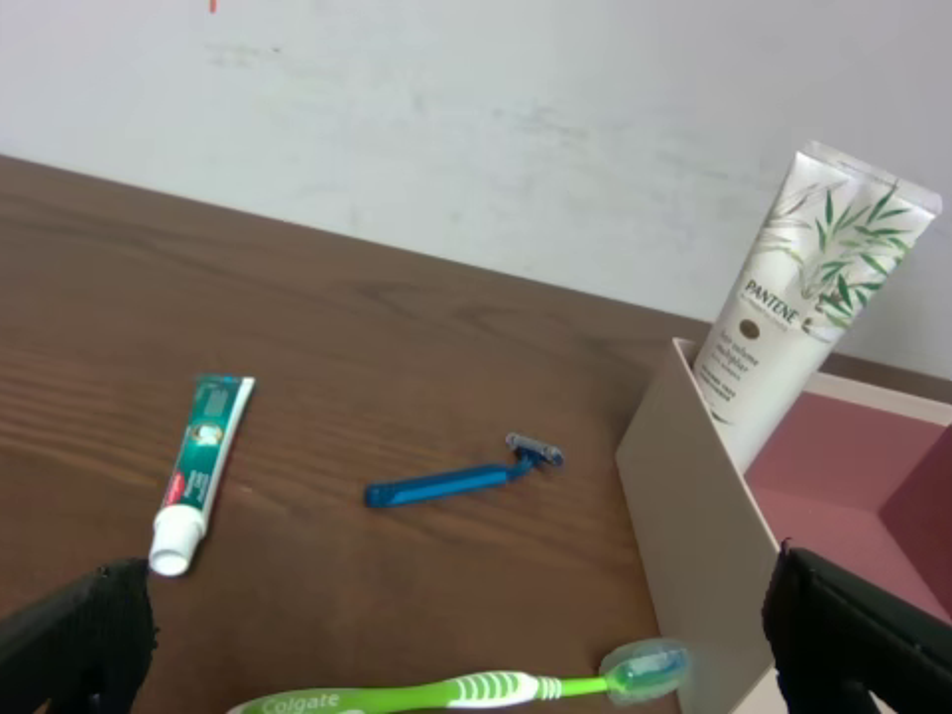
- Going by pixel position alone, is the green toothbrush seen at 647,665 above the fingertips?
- No.
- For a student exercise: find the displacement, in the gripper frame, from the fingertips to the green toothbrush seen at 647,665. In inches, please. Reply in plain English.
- Getting the fingertips onto the green toothbrush seen at 647,665 requires moving 3.4in to the right, 6.4in down and 4.5in forward.
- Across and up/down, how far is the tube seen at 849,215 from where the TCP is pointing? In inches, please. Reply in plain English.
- To point right at the tube seen at 849,215, I need to shift 7.0in to the right and 0.2in up.
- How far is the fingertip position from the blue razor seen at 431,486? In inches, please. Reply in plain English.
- The blue razor seen at 431,486 lies roughly 9.9in from the fingertips.
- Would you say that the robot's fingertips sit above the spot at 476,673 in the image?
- Yes.
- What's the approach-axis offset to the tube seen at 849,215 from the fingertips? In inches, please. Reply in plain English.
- Projected onto the approach axis, the distance from the fingertips to the tube seen at 849,215 comes to 8.2in.
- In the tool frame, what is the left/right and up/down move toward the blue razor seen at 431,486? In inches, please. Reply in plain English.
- To line the gripper up with the blue razor seen at 431,486 in its own frame, it should move 0.3in to the left and 5.5in down.
